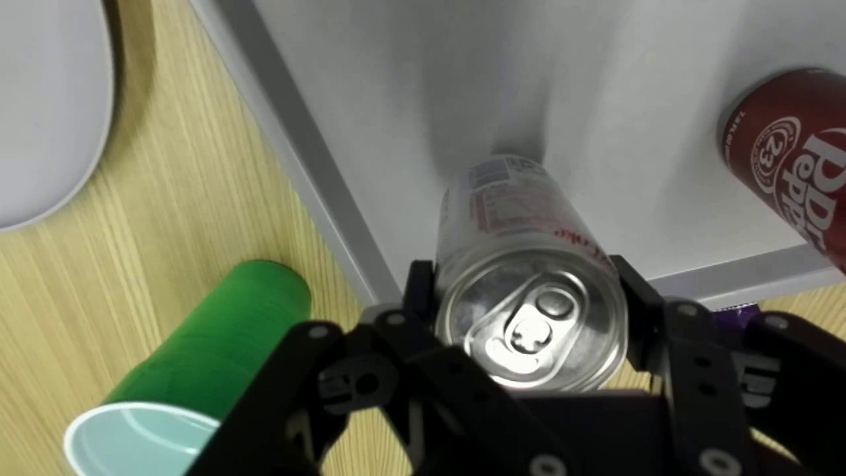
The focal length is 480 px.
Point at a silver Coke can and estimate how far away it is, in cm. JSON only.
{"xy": [519, 205], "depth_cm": 15.7}
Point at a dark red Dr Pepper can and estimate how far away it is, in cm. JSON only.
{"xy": [792, 158], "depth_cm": 18.3}
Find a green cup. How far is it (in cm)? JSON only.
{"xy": [218, 337], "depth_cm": 22.8}
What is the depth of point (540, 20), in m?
0.212
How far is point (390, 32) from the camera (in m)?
0.217
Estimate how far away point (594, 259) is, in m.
0.134
